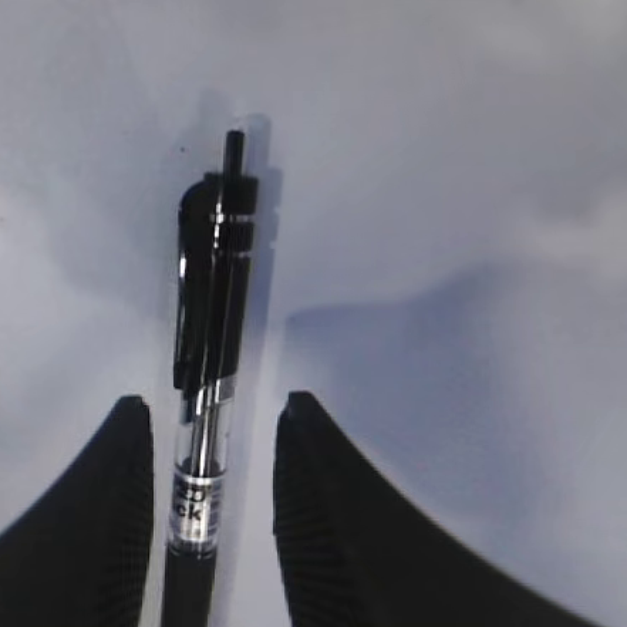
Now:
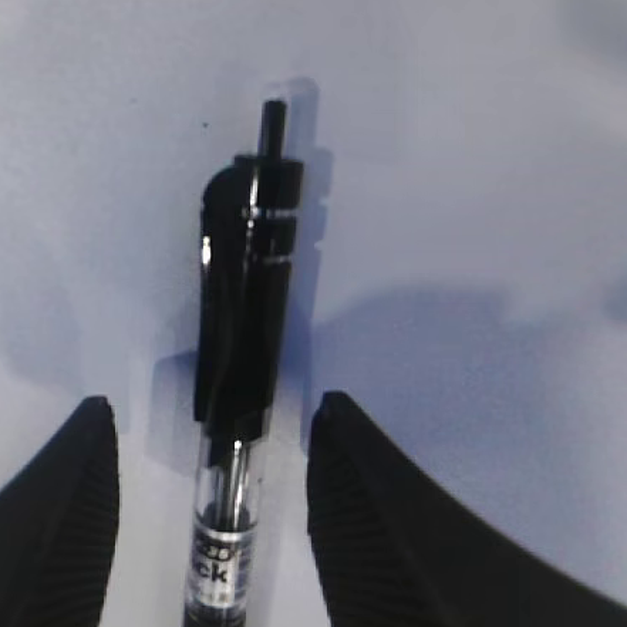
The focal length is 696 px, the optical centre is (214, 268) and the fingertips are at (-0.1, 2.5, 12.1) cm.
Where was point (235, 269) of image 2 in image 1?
[206, 262]
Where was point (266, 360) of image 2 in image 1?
[231, 336]
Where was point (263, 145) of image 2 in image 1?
[227, 165]
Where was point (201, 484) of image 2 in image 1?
[179, 438]
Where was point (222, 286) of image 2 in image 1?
[196, 275]
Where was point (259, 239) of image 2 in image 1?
[224, 239]
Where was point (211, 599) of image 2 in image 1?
[188, 534]
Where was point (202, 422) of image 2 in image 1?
[180, 389]
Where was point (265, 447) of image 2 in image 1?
[231, 406]
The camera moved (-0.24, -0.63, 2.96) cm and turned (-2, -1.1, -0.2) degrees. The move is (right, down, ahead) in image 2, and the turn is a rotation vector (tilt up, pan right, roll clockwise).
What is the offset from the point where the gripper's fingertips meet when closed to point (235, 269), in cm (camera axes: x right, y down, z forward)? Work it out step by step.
In image 1: (206, 262)
Lens distortion: small
Without the rotation = (206, 262) rotated by (2, 1.1, 0.2) degrees = (219, 238)
Disparity in y = 238 − 269 = -31 px
Pixels from centre = 238 − 268 = -30 px
Depth = (focal length × move down − pixels from centre × move ahead) ÷ disparity = (696 × (-0.63) − (-30) × 2.96) ÷ (-31) = (-438.48 − (-88.8)) ÷ (-31) = -349.68 ÷ (-31) = 11.3 cm
Right of the camera = (x − centre x) × depth ÷ focal length = (235 − 214) × 11.3 ÷ 696 = 0.3 cm
Down from the camera = (y − centre y) × depth ÷ focal length = (269 − 268) × 11.3 ÷ 696 = 0.0 cm
From the fingertips = (right, down, depth) − fingertips = (0.3, 0.0, 11.3) − (-0.1, 2.5, 12.1) = (0.4, -2.5, -0.8) cm
Between the fingers? no
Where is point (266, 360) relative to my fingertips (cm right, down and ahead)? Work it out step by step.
In image 1: (231, 336)
Lens distortion: small
Without the rotation = (231, 336) rotated by (2, 1.1, 0.2) degrees = (244, 312)
Disparity in y = 312 − 360 = -48 px
Pixels from centre = 312 − 268 = 44 px
Depth = (focal length × move down − pixels from centre × move ahead) ÷ disparity = (696 × (-0.63) − 44 × 2.96) ÷ (-48) = (-438.48 − 130.24) ÷ (-48) = -568.72 ÷ (-48) = 11.8 cm
Right of the camera = (x − centre x) × depth ÷ focal length = (266 − 214) × 11.8 ÷ 696 = 0.9 cm
Down from the camera = (y − centre y) × depth ÷ focal length = (360 − 268) × 11.8 ÷ 696 = 1.6 cm
From the fingertips = (right, down, depth) − fingertips = (0.9, 1.6, 11.8) − (-0.1, 2.5, 12.1) = (1.0, -0.9, -0.3) cm
Between the fingers? maybe
